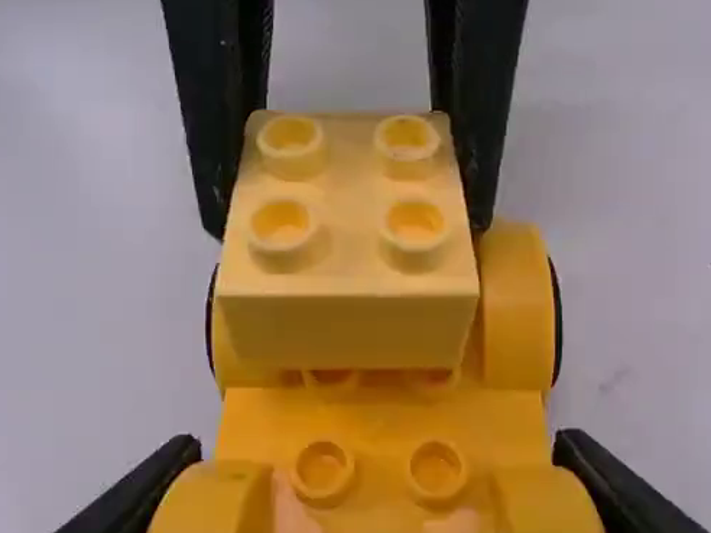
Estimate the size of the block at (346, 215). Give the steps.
Real size ≈ 3.9 cm
Opposite edges: (346, 114), (346, 367)
Size in the image = 367 − 114 = 253 px
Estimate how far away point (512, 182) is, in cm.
15.3
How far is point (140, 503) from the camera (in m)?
0.070
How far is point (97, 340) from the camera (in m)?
0.128
